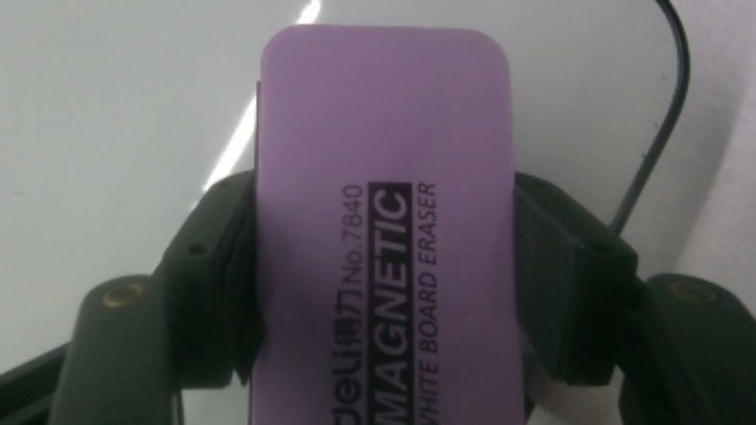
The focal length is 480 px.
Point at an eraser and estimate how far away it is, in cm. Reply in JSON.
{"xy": [388, 358], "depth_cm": 7.8}
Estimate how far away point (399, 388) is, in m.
0.077
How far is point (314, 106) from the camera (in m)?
0.083
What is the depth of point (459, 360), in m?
0.078
